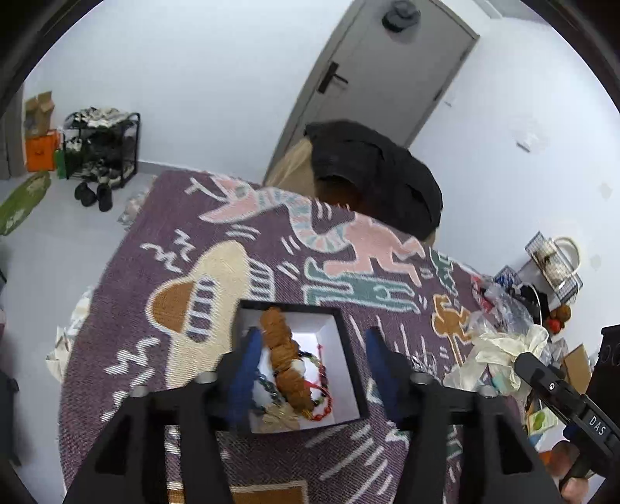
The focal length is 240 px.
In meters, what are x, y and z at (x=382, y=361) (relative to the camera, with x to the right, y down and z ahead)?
(0.029, 0.038, 0.092)

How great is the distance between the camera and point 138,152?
122.6 centimetres

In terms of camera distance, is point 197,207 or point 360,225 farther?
point 360,225

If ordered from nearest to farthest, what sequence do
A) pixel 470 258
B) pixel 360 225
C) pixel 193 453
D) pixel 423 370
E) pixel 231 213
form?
pixel 193 453 < pixel 423 370 < pixel 231 213 < pixel 360 225 < pixel 470 258

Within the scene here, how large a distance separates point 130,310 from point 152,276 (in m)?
0.050

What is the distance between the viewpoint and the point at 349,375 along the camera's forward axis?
0.665 ft

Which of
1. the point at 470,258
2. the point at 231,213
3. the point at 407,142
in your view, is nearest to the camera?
the point at 231,213

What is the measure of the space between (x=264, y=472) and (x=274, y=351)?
0.120m

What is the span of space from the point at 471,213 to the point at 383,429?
1.175 m

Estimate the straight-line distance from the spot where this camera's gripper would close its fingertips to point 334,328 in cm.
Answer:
11.1

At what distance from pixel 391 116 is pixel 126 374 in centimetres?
180.5

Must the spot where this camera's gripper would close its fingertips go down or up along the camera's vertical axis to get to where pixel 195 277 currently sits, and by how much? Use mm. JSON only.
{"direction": "up", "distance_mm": 25}

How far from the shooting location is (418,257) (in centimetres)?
49.5

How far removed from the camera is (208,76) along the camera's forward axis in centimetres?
98.2

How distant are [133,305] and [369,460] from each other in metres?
0.295

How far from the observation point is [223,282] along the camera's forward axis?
26.7 centimetres

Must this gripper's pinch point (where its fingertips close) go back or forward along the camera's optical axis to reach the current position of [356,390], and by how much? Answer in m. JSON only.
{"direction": "forward", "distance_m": 0.062}

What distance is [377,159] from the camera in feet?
1.920

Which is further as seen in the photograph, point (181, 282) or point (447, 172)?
point (447, 172)

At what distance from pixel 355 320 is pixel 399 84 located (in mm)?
1624

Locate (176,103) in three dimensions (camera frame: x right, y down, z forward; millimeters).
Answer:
(-860, -1055, 1059)

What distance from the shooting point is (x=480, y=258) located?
36.64 inches

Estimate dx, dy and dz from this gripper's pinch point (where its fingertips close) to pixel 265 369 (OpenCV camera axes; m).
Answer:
(-0.045, 0.060, 0.081)

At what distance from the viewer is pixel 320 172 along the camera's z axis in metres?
0.540

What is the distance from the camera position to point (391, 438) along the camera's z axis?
215mm

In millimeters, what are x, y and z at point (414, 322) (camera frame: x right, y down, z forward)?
(172, 88, 367)
